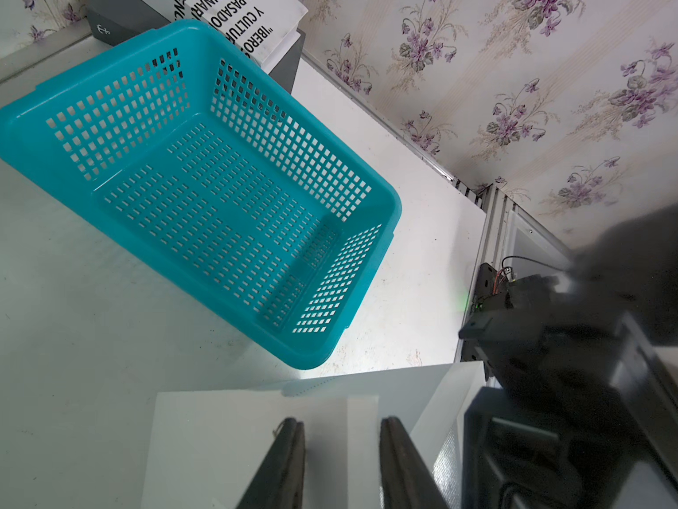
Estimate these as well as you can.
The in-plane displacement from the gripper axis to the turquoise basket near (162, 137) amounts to 24.6 cm to the left and 4.6 cm up.
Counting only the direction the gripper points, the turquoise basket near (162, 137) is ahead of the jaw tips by 37.0 cm.
